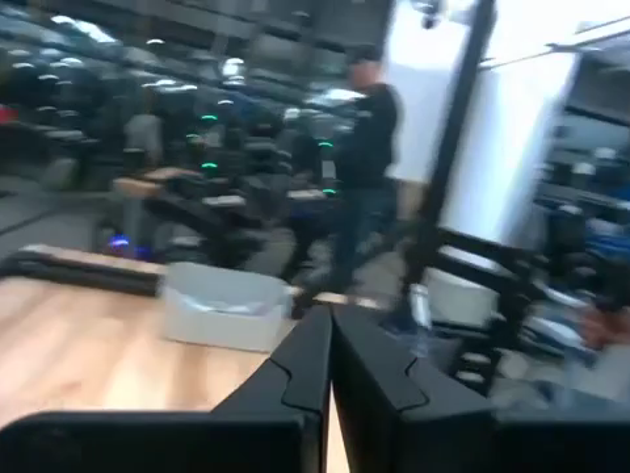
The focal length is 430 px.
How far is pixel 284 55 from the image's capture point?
4.462 meters

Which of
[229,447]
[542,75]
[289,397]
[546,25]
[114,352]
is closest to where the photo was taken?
[229,447]

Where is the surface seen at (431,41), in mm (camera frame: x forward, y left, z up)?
(4561, -1224, 2064)

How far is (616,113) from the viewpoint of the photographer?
187.71 inches

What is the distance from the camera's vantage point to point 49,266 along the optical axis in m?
0.754

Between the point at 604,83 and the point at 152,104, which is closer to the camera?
the point at 152,104

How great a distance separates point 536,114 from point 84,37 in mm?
4508

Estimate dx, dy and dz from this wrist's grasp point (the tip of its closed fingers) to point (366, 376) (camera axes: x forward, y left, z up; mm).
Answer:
(-37, -4, -4)

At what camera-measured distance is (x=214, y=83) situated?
4349 millimetres

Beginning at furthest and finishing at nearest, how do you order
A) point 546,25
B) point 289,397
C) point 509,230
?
point 509,230, point 546,25, point 289,397

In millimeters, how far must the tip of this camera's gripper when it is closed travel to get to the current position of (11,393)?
486

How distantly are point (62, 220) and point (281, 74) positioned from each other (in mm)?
2603

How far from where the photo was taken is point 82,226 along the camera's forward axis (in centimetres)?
375.5

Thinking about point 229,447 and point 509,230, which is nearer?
point 229,447

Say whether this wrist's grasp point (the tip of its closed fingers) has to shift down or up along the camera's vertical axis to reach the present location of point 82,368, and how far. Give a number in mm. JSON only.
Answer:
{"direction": "down", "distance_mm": 143}

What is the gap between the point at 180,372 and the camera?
1.809 feet

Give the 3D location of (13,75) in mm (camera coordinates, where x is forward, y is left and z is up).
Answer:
(3967, 2933, 1566)

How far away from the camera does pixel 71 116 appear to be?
13.477 ft

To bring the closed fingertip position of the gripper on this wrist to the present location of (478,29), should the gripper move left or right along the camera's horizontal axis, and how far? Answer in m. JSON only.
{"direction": "right", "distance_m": 0.280}

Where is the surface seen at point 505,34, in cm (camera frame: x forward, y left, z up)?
(382.0, -167.9, 177.6)

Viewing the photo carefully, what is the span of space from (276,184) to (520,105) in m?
4.425

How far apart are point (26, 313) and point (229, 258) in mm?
321

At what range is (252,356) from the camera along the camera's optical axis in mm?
634

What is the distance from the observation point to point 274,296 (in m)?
0.741

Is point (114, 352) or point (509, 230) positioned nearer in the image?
point (114, 352)

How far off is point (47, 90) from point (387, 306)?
177.96 inches

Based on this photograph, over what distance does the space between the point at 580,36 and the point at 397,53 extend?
1.820m
